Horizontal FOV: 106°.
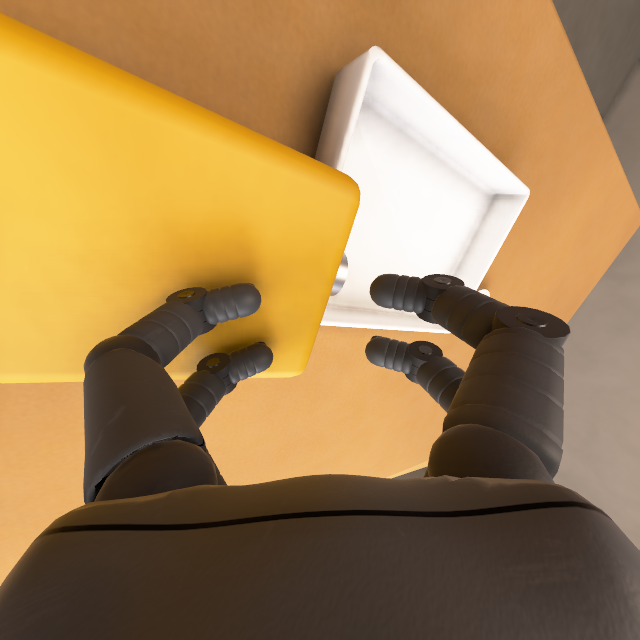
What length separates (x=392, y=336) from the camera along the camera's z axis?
44.4 cm

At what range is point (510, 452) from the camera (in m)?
0.039

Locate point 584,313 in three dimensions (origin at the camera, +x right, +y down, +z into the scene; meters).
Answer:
(1.832, -0.045, 1.649)

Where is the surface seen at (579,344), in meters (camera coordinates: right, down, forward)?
(1.809, 0.171, 1.659)

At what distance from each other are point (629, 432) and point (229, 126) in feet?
8.149

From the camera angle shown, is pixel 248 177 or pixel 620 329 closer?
pixel 248 177

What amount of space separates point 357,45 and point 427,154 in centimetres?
13.4

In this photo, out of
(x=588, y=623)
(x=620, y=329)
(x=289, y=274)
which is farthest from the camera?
(x=620, y=329)

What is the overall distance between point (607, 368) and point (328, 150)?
2333 mm

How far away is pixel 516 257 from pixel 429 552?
2.166 feet

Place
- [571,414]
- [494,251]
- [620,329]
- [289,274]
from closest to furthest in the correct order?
[289,274], [494,251], [620,329], [571,414]

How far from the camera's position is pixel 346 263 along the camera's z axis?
20.8 cm

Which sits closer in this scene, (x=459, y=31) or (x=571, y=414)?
(x=459, y=31)

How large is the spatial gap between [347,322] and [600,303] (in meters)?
2.250

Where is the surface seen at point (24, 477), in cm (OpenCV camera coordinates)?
(-32.3, 17.2, 26.0)

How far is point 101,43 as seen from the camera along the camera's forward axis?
15.7cm

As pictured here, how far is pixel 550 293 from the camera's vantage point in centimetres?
69.1

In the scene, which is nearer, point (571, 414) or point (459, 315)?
point (459, 315)

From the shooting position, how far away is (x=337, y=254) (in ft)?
0.433

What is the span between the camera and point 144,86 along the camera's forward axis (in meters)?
0.080

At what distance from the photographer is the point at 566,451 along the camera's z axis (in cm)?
167.7

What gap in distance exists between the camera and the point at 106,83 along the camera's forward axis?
0.245 feet
